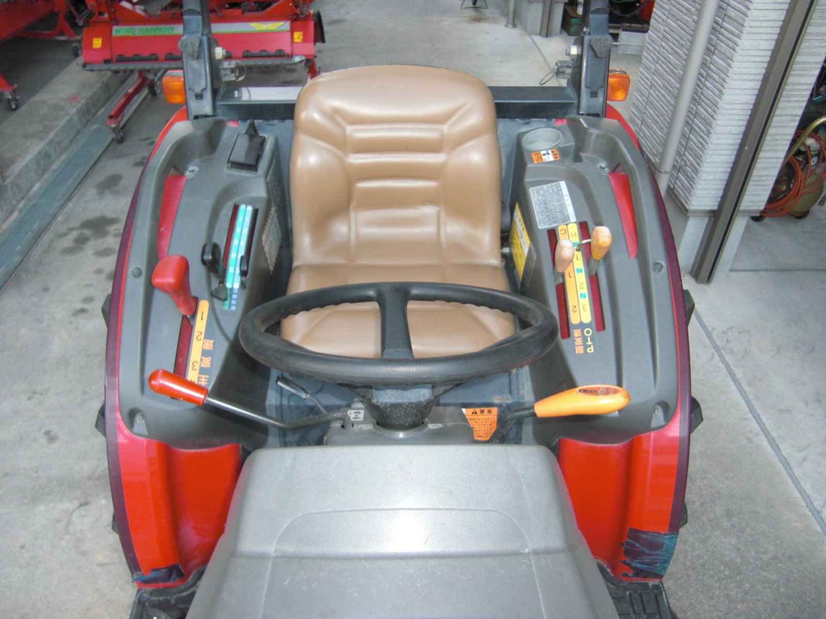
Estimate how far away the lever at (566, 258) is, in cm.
123.2
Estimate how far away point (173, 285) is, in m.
1.149
